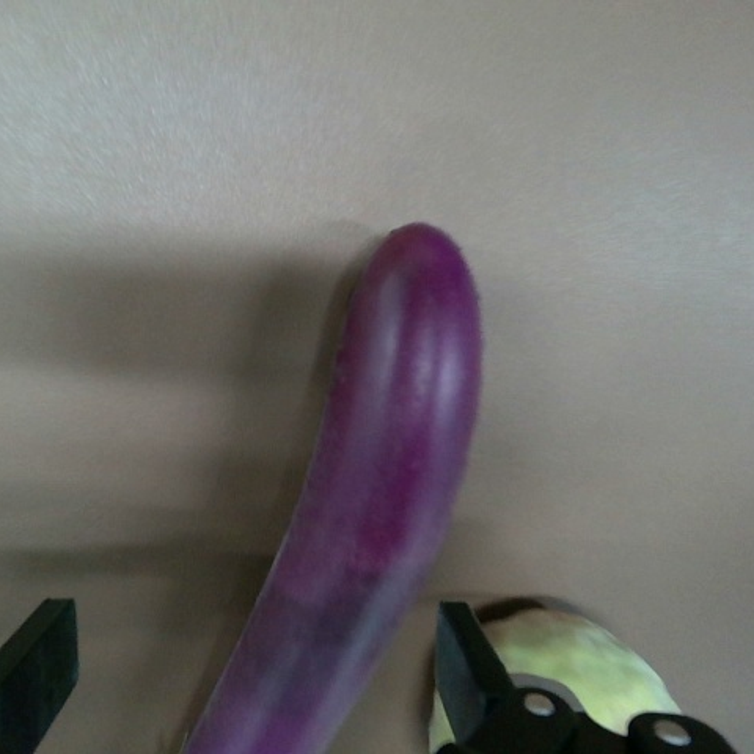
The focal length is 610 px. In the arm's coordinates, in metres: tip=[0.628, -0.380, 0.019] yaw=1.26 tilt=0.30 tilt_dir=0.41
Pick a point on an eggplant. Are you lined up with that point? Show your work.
Eggplant: pixel (379, 503)
Going straight down, the gripper lands at: (258, 613)
Error right in the image: about 0.029 m
Error up in the image: about 0.037 m
Image right, in the arm's axes = (cos(yaw), sin(yaw)) = (cos(1.26), sin(1.26)) = (0.306, 0.952)
Image up, in the arm's axes = (-sin(yaw), cos(yaw)) = (-0.952, 0.306)
Move = error right * image right + error up * image up = 0.029 * (0.306, 0.952) + 0.037 * (-0.952, 0.306) = (-0.026, 0.039) m
Target = tip + move = (0.628, -0.380) + (-0.026, 0.039) = (0.602, -0.341) m
Length of the move = sqrt((-0.026)^2 + 0.039^2) = 0.047 m
Lined up (within 0.02 m)? 0.047 >= 0.02, so no
